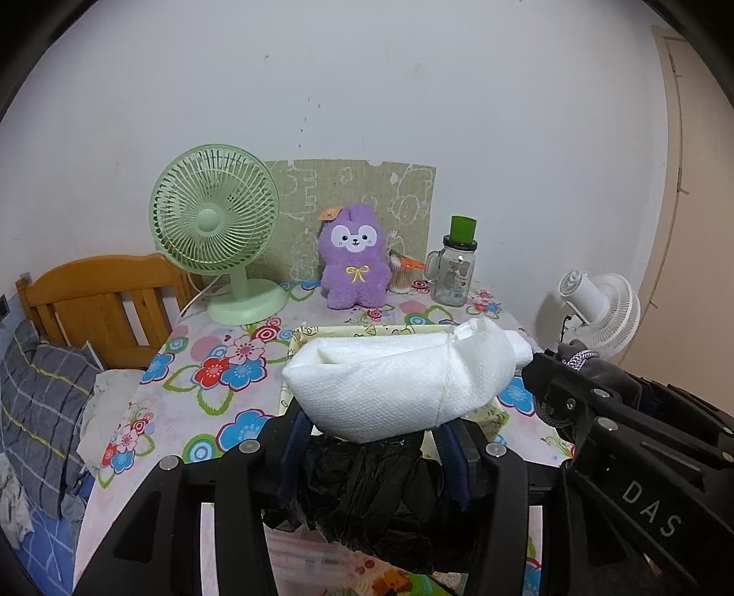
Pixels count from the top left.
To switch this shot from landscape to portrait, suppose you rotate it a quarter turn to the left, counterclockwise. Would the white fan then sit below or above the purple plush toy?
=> above
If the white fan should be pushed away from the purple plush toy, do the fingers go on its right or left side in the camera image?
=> left
